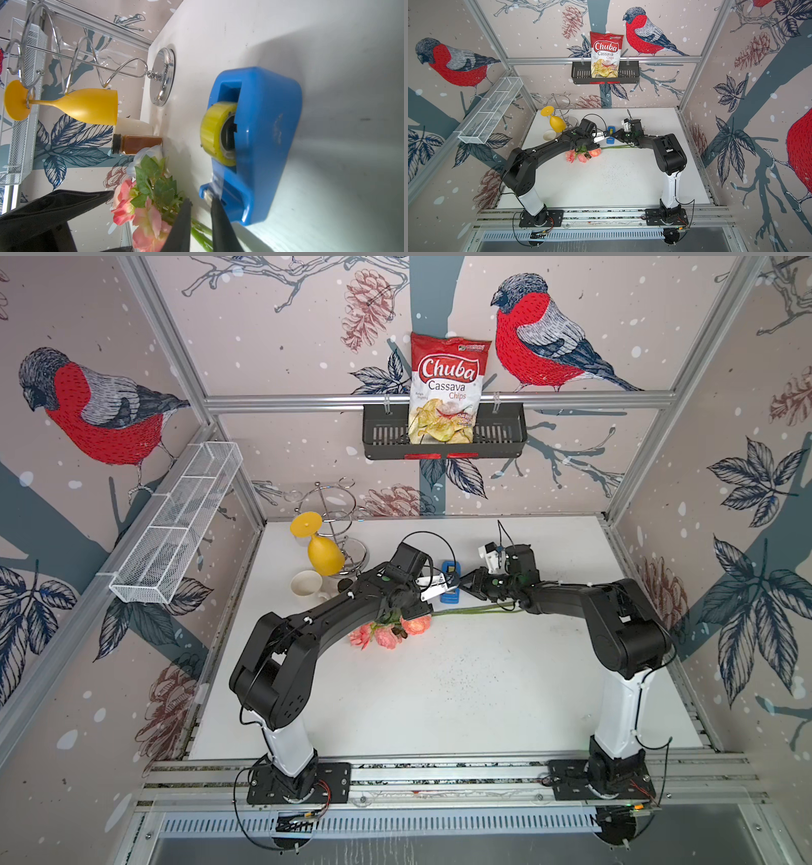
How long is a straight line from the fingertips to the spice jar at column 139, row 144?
27.1cm

